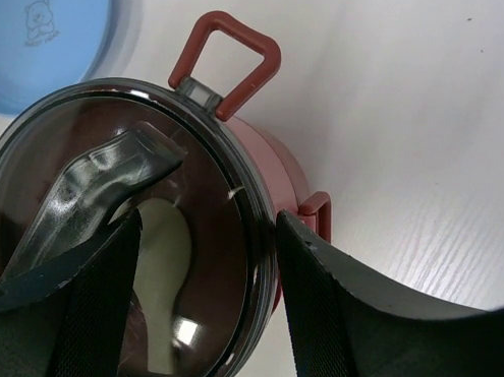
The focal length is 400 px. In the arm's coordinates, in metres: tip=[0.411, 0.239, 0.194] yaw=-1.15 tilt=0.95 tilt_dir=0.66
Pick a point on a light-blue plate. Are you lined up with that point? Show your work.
Light-blue plate: at (29, 1)
Going straight down, the gripper lands at: (210, 214)
Gap right in the image ≈ -0.247 m
Gap up in the image ≈ 0.188 m
Image right, in the arm's axes = (cos(yaw), sin(yaw)) = (cos(-1.15), sin(-1.15)) = (0.408, -0.913)
Image up, in the arm's axes = (-sin(yaw), cos(yaw)) = (0.913, 0.408)
Move = gap right × image right + gap up × image up = -0.247 × (0.408, -0.913) + 0.188 × (0.913, 0.408) = (0.071, 0.302) m
Target = tip + move = (0.411, 0.239) + (0.071, 0.302) = (0.482, 0.541) m
Length of the move = √(0.071² + 0.302²) = 0.310 m
Lined up (within 0.02 m)? 0.310 ≥ 0.02, so no
